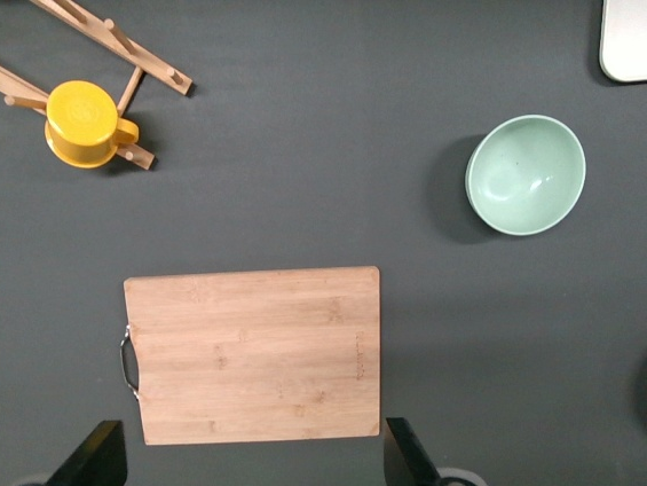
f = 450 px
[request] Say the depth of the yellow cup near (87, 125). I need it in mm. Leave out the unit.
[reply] 449
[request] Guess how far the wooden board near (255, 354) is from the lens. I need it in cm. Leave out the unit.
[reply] 59.4
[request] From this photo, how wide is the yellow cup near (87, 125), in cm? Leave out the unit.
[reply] 9.5
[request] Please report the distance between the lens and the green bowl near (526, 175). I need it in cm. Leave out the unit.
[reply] 54.9
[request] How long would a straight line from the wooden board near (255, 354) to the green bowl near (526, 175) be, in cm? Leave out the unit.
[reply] 41.2
